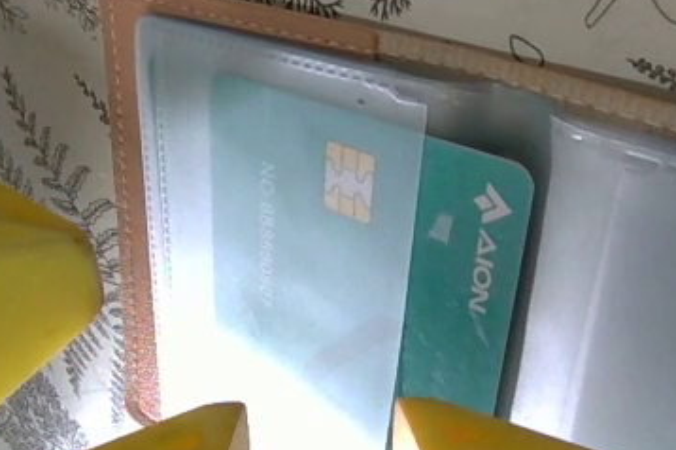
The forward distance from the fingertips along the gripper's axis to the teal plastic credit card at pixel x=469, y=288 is 0.6 in.
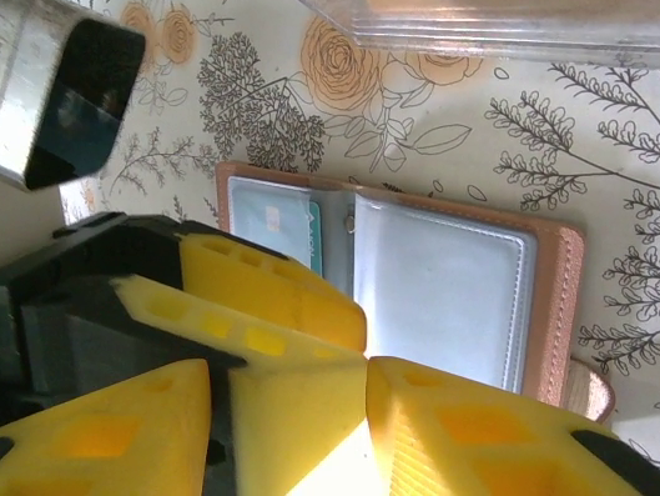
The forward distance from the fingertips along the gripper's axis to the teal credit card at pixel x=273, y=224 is 4.5 in.
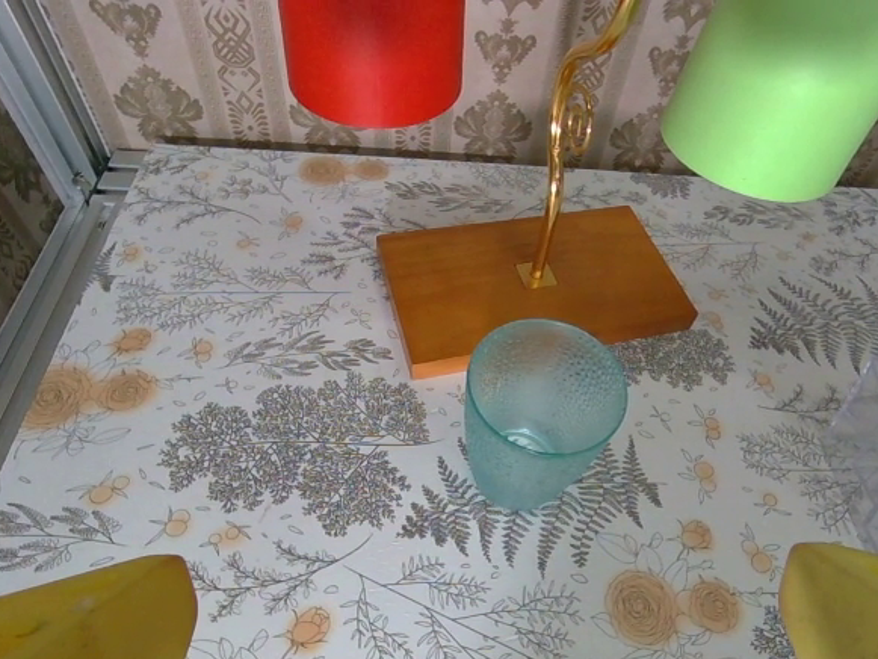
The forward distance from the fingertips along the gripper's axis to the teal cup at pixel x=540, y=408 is 9.1 in.
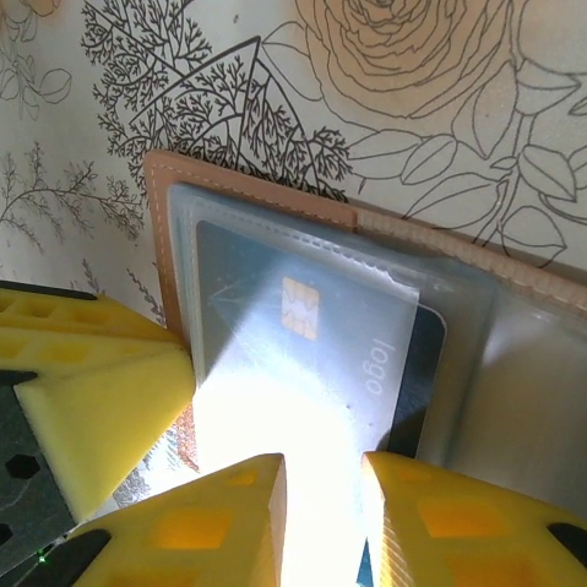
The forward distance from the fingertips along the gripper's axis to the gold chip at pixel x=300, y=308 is 0.5 in.
